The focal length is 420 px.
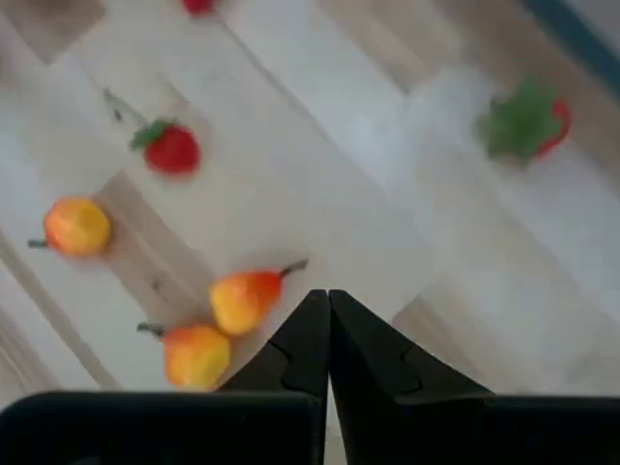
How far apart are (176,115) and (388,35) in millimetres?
121

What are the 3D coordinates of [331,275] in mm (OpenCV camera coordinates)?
(11, 22, 218)

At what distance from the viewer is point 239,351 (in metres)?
0.216

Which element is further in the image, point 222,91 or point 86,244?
point 222,91

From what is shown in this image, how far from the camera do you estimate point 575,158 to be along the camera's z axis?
0.222 metres

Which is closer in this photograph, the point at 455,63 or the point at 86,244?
the point at 86,244

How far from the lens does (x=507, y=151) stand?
21.8 centimetres

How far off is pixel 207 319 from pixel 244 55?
0.466 feet

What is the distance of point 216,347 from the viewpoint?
20.0 cm

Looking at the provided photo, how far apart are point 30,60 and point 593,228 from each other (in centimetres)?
31.3

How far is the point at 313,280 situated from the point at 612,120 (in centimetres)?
17.4

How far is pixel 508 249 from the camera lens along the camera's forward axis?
21.9 centimetres

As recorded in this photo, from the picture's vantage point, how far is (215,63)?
22.5cm

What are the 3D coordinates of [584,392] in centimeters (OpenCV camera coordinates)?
(13.5, 7.9, 21.5)

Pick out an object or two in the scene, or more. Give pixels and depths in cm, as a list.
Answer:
- orange-red pear (242,298): 19.2 cm

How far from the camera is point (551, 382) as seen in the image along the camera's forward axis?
0.215 metres

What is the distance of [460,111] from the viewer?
0.733ft
